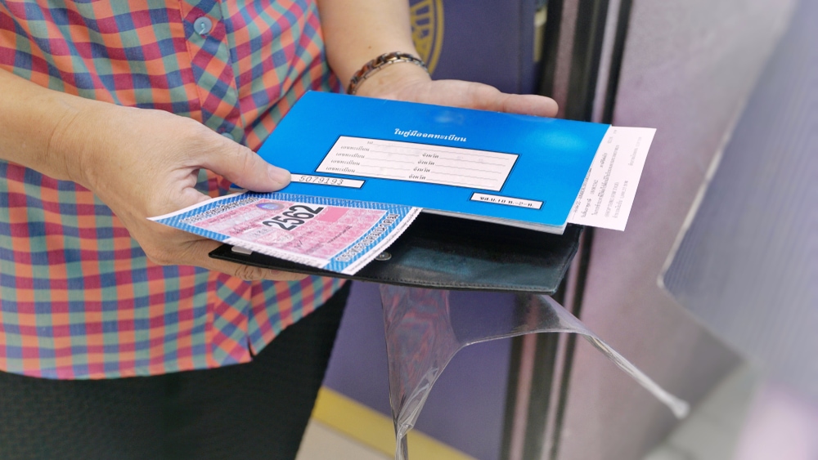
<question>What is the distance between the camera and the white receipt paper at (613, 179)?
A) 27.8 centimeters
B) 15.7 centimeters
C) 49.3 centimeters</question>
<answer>C) 49.3 centimeters</answer>
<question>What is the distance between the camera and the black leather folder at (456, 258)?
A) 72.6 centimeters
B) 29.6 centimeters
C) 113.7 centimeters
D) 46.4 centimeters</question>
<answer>D) 46.4 centimeters</answer>
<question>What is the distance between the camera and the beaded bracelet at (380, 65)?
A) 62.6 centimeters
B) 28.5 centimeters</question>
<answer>A) 62.6 centimeters</answer>
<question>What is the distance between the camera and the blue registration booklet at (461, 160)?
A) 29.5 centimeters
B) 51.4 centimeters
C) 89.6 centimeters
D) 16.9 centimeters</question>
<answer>B) 51.4 centimeters</answer>
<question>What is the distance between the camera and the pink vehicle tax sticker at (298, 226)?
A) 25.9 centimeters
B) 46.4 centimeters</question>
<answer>B) 46.4 centimeters</answer>
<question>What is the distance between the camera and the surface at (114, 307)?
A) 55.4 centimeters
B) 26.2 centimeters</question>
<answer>A) 55.4 centimeters</answer>
